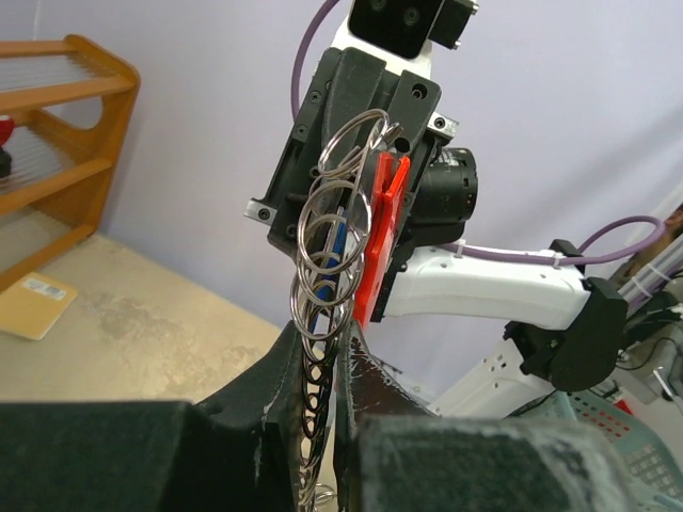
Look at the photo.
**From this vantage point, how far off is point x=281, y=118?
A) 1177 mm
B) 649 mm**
B

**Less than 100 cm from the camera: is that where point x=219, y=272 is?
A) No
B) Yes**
B

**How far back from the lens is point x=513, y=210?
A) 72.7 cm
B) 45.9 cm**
A

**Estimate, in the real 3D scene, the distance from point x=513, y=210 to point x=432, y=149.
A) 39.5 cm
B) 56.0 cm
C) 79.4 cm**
B

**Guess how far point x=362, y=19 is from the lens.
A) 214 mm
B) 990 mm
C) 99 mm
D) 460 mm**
A

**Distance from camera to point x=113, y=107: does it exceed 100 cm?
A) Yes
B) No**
B

